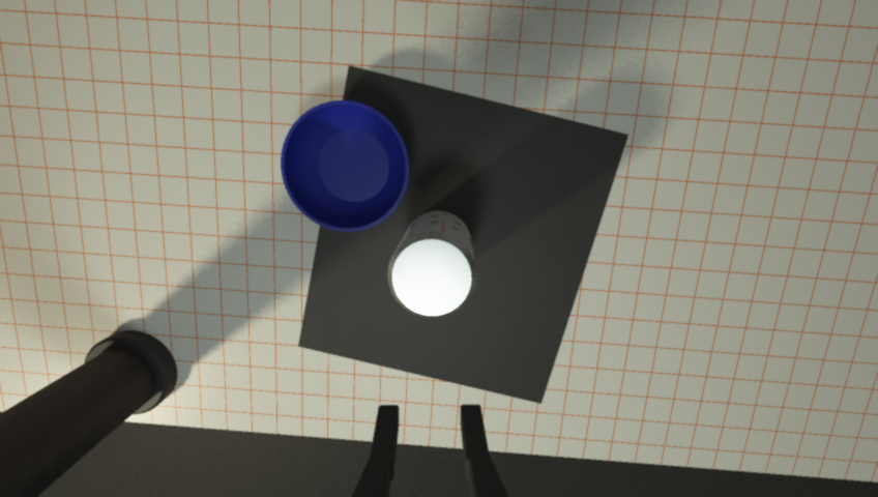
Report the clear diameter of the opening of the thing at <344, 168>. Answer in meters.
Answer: 0.106 m.
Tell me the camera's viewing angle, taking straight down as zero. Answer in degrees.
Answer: 13 deg.
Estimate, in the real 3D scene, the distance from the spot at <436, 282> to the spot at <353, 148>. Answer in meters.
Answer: 0.169 m.
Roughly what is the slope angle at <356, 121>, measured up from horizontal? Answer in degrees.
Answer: 46 deg.
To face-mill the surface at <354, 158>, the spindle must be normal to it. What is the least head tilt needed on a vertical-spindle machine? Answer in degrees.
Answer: 0 deg.
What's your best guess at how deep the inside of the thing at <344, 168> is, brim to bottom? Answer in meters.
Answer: 0.035 m.
